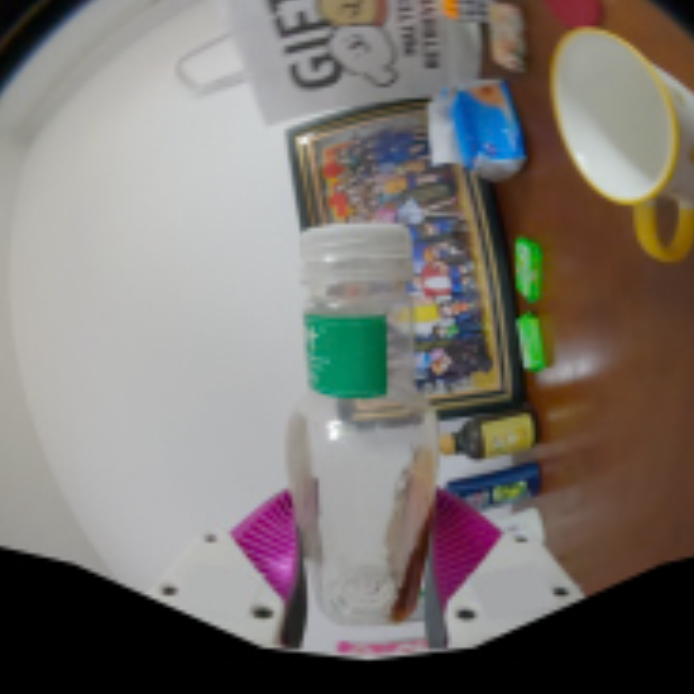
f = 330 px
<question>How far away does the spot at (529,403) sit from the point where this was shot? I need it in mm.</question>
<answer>502 millimetres</answer>
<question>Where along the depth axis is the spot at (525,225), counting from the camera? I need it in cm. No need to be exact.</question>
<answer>40 centimetres</answer>
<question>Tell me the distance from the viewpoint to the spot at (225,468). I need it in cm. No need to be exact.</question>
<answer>73 centimetres</answer>
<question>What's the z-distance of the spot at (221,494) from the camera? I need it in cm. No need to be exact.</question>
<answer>74 centimetres</answer>
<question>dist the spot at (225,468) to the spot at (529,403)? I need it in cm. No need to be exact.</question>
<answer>68 centimetres</answer>
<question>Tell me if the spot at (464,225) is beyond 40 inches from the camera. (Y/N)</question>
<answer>N</answer>
